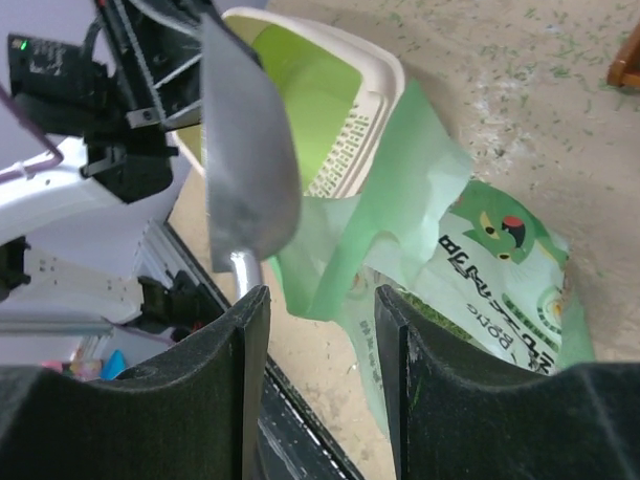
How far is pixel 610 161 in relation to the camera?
394 mm

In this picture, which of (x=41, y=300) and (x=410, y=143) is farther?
(x=41, y=300)

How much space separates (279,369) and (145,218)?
0.531 meters

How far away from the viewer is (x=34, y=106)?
11.80 inches

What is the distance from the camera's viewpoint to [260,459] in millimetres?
617

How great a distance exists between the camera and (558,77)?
1.440 ft

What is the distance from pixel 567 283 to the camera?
1.164 feet

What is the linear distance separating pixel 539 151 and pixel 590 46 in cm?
11.6

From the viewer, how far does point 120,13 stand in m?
0.247

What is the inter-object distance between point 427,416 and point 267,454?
62.6cm

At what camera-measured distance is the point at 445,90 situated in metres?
0.526

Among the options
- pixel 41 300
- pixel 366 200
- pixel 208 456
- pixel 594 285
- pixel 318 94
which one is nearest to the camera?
pixel 208 456

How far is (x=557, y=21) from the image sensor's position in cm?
44.9

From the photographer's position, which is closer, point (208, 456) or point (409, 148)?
point (208, 456)

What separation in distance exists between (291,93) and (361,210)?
0.527 metres

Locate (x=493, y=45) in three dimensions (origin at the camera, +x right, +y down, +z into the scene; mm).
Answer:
(210, -234, 493)

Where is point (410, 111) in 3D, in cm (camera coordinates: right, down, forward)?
(6.3, -8.9, 28.6)

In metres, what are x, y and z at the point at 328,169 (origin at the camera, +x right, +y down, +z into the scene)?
(0.011, -0.088, 0.515)

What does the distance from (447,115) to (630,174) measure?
212 millimetres

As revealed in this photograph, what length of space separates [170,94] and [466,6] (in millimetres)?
443

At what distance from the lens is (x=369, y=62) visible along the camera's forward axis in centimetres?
48.4

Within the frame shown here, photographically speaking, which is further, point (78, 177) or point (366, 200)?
point (78, 177)

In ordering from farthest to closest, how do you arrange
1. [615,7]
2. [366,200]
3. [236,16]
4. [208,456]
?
[236,16]
[615,7]
[366,200]
[208,456]
